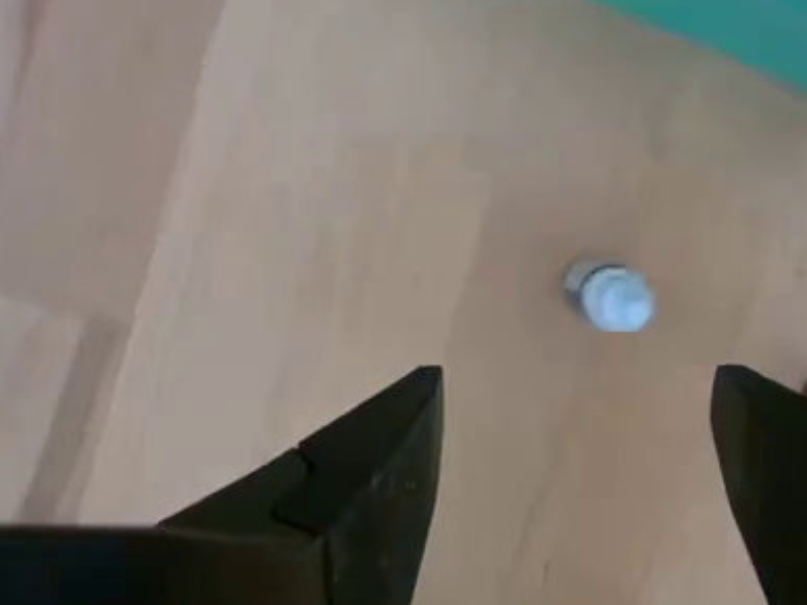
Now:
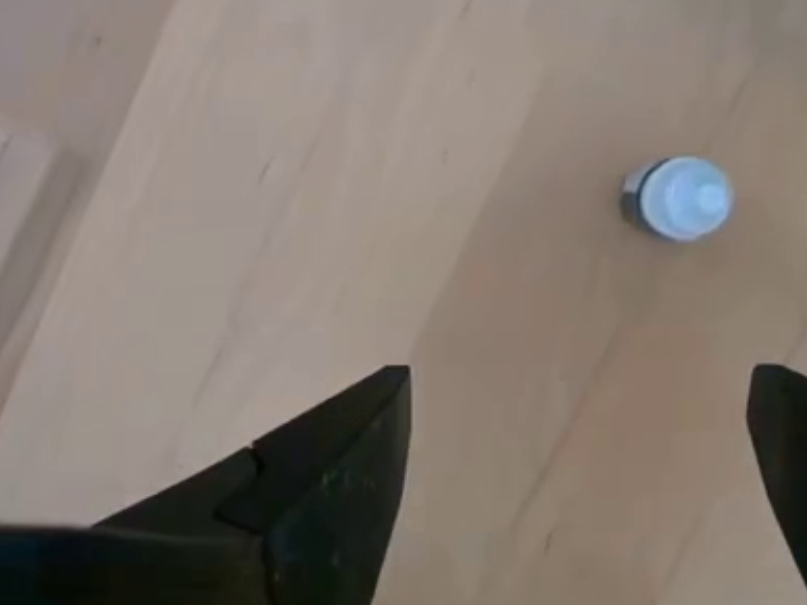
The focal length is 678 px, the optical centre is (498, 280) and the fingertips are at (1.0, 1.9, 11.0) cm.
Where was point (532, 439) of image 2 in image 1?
[522, 488]
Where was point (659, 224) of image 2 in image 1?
[599, 325]
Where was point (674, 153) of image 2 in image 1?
[601, 257]
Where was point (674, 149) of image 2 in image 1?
[601, 247]
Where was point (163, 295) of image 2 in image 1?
[199, 420]
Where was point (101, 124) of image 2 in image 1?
[122, 291]
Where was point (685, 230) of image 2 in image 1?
[618, 329]
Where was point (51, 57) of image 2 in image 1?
[69, 244]
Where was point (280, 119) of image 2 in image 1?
[276, 267]
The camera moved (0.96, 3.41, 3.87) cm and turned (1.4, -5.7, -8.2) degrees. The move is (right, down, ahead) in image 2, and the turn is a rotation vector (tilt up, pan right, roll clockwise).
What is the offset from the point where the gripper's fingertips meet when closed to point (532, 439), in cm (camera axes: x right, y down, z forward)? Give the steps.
In image 1: (522, 488)
Lens distortion: small
Corrected for the turn = (522, 488) rotated by (-1.4, 5.7, 8.2) degrees = (559, 514)
Parallax in y = 514 − 439 = 75 px
Pixels from centre = 514 − 280 = 234 px
Depth = (focal length × move down − pixels from centre × move ahead) / parallax = (678 × 3.41 − 234 × 3.87) / 75 = (2311.98 − 905.58) / 75 = 1406.4 / 75 = 18.8 cm
Right of the camera = (x − centre x) × depth / focal length = (532 − 498) × 18.8 / 678 = 0.9 cm
Down from the camera = (y − centre y) × depth / focal length = (439 − 280) × 18.8 / 678 = 4.4 cm
Offset = (right, down, depth) − fingertips = (0.9, 4.4, 18.8) − (1.0, 1.9, 11.0) = (-0.1, 2.5, 7.8) cm
Between the fingers? no
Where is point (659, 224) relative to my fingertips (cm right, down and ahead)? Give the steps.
In image 1: (599, 325)
Lens distortion: small
Corrected for the turn = (599, 325) rotated by (-1.4, 5.7, 8.2) degrees = (660, 362)
Parallax in y = 362 − 224 = 138 px
Pixels from centre = 362 − 280 = 82 px
Depth = (focal length × move down − pixels from centre × move ahead) / parallax = (678 × 3.41 − 82 × 3.87) / 138 = (2311.98 − 317.34) / 138 = 1994.64 / 138 = 14.5 cm
Right of the camera = (x − centre x) × depth / focal length = (659 − 498) × 14.5 / 678 = 3.4 cm
Down from the camera = (y − centre y) × depth / focal length = (224 − 280) × 14.5 / 678 = -1.2 cm
Offset = (right, down, depth) − fingertips = (3.4, -1.2, 14.5) − (1.0, 1.9, 11.0) = (2.4, -3.1, 3.5) cm
Between the fingers? no
